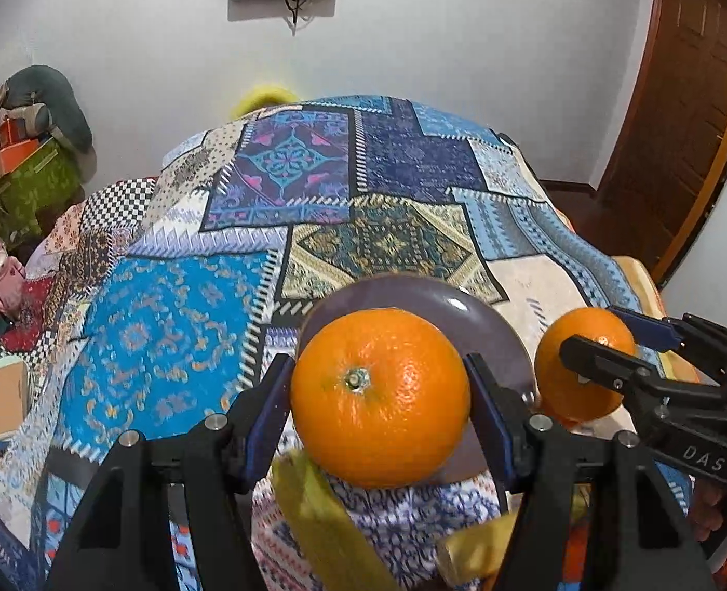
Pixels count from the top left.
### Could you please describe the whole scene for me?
This is an indoor room with pale walls, a brown door on the right and a pile of assorted things on the left. A bed covered in colourful patchwork fabric fills most of the view, with a dark round plate on it. Two black grippers each hold an orange, and some yellowish items lie near the bottom of the view.

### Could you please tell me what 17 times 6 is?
17 times 6 is 102.

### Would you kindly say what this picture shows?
It shows a black gripper holding an orange above a dark plate on a patchwork-covered bed, with another gripper holding a second orange at the right.

### How far away does the large orange at (380, 397) sit from the point where this was shot in m?
Roughly 0.087 meters from the viewpoint.

### Find the depth of point (156, 407). Use m.
Point (156, 407) sits about 0.200 meters away.

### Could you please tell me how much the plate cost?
Sorry, the photo can't tell.

